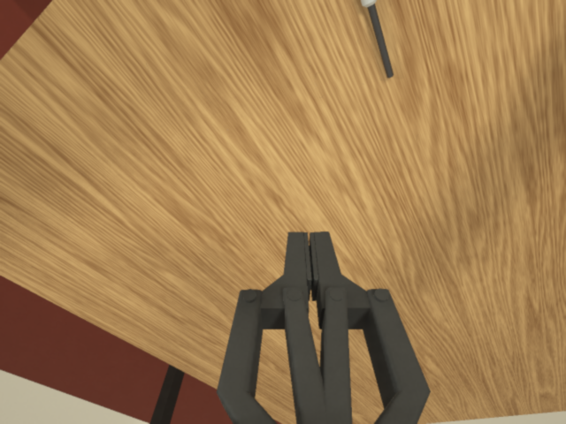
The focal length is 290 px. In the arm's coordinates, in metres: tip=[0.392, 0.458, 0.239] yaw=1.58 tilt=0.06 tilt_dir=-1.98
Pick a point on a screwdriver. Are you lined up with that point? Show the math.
Screwdriver: at (378, 35)
Spot straight below the gripper: (305, 66)
Error right in the image ≈ 0.076 m
Error up in the image ≈ 0.032 m
Image right, in the arm's axes = (cos(yaw), sin(yaw)) = (cos(1.58), sin(1.58)) = (-0.009, 1.000)
Image up, in the arm's axes = (-sin(yaw), cos(yaw)) = (-1.000, -0.009)
Move = error right × image right + error up × image up = 0.076 × (-0.009, 1.000) + 0.032 × (-1.000, -0.009) = (-0.033, 0.076) m
Goal = tip + move = (0.392, 0.458) + (-0.033, 0.076) = (0.359, 0.534) m
Length of the move = √((-0.033)² + 0.076²) = 0.083 m
Lined up (within 0.02 m)? 0.083 ≥ 0.02, so no
